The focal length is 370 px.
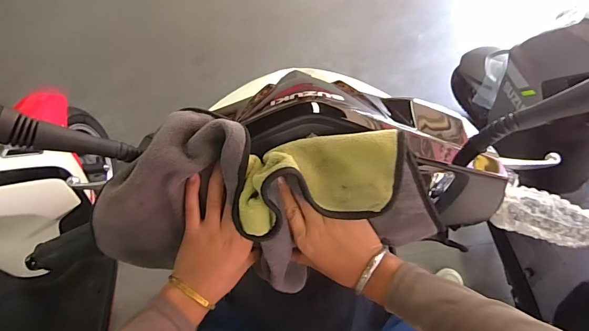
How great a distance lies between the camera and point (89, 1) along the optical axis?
6.207 feet

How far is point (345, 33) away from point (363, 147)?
1584mm

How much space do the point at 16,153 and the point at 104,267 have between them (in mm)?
466

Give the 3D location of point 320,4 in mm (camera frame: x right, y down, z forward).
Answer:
(129, -799, 1860)

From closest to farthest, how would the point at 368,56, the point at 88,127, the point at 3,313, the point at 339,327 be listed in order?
the point at 339,327 → the point at 3,313 → the point at 88,127 → the point at 368,56

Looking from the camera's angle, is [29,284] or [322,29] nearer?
[29,284]

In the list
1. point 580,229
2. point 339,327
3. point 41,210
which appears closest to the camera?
point 580,229

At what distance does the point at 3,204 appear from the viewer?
75.5 centimetres

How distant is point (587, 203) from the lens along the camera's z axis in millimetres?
1140

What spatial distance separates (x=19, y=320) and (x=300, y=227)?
1136mm

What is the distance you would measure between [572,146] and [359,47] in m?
1.021

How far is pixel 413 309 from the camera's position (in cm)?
36.5

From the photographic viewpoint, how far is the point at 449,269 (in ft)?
4.337

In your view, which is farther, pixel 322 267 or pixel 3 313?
pixel 3 313

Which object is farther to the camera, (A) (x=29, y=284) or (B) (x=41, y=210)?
(A) (x=29, y=284)

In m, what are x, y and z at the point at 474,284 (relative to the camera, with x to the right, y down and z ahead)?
(0.664, 0.440, 1.383)

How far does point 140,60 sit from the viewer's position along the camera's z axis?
1.878m

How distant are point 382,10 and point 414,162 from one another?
1670 mm

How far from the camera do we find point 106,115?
1.881 m

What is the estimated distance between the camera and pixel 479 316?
1.114ft

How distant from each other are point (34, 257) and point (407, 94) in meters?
1.501

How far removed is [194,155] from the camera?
37.1 cm

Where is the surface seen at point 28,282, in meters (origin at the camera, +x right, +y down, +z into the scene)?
(-0.801, 0.352, 1.125)
